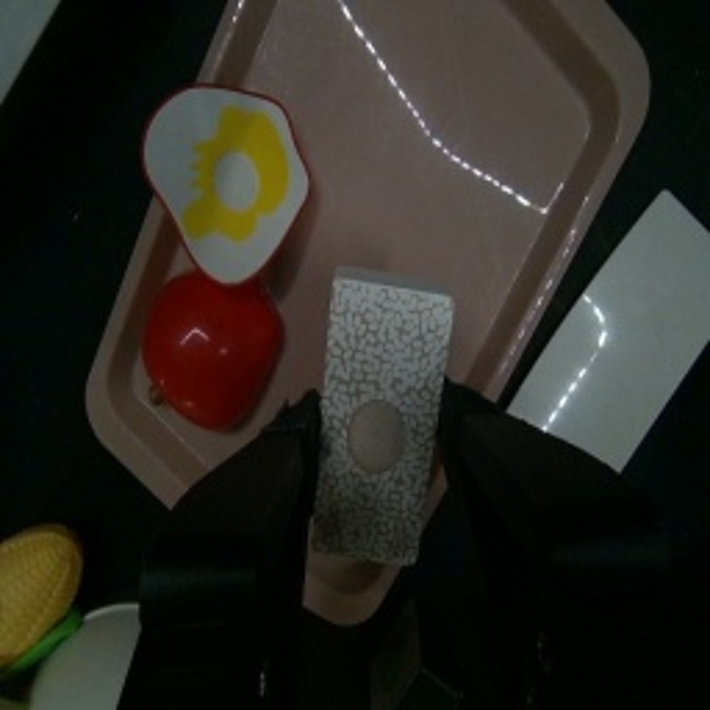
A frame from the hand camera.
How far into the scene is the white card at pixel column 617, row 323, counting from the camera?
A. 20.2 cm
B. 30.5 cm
A.
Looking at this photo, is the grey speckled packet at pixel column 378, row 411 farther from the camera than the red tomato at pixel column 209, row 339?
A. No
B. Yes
A.
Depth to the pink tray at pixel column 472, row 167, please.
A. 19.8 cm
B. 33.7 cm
A.
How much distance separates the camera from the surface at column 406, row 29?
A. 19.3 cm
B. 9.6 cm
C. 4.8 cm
A.
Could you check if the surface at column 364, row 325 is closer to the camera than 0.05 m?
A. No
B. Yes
A.
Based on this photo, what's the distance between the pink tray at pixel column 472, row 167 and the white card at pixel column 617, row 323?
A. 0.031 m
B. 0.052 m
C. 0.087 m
C.
